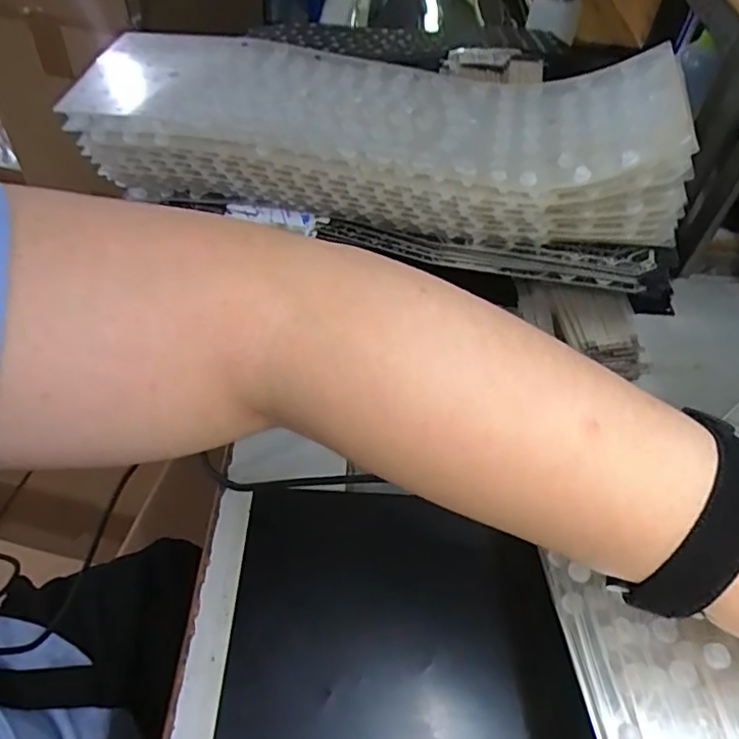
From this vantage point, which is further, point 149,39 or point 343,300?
point 149,39

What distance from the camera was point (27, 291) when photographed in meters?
0.177

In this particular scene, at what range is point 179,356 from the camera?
0.628ft

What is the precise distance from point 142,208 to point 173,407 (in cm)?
7.4

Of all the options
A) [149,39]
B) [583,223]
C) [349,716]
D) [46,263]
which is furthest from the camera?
[149,39]

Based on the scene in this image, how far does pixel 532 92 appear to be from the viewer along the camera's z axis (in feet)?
1.426

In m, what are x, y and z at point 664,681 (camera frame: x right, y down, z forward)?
(0.130, 0.137, 0.257)

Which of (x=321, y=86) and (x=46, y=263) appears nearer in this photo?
(x=46, y=263)

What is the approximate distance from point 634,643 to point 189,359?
23.4cm

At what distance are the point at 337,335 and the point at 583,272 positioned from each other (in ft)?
0.878

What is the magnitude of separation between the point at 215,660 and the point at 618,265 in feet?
1.171

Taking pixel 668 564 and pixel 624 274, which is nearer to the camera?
pixel 668 564

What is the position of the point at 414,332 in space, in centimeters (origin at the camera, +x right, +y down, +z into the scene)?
(1.5, -1.3, 20.0)

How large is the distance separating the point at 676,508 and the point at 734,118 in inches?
17.43

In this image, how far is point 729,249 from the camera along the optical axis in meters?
0.600

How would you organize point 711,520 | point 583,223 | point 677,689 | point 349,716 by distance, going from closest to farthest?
point 711,520
point 677,689
point 349,716
point 583,223

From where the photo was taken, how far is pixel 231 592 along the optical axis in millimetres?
348

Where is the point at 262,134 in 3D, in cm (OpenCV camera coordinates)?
(-7.0, -15.5, 38.6)

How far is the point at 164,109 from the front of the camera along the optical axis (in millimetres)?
385

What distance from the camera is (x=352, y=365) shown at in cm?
19.9

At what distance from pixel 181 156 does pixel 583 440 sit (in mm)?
329

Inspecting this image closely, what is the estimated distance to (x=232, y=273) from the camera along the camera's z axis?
0.648 ft

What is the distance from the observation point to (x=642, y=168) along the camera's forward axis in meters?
0.357
